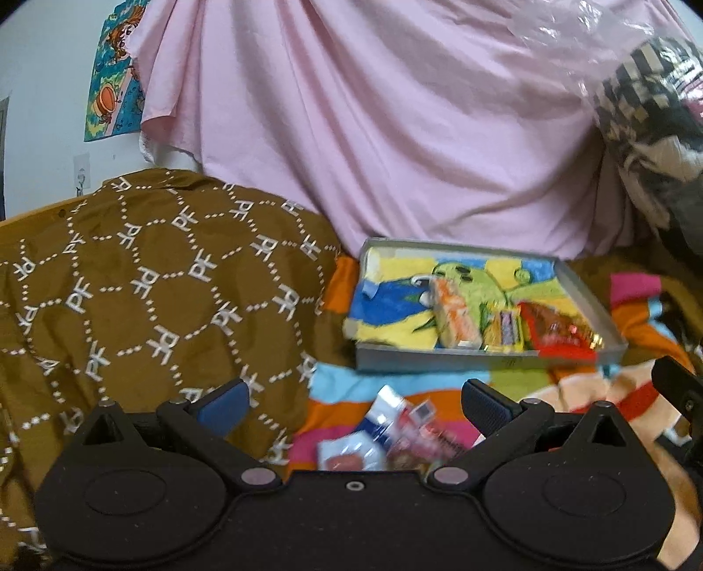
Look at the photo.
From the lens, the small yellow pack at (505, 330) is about 0.380 metres away.
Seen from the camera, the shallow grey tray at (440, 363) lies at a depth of 0.338 metres.
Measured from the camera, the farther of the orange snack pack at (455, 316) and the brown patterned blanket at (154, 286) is the orange snack pack.
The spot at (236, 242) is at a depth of 0.359 metres.
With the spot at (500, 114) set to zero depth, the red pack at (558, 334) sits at -0.138 metres.
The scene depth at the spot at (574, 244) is 0.520 metres.
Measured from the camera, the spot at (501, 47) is 0.429 metres away.
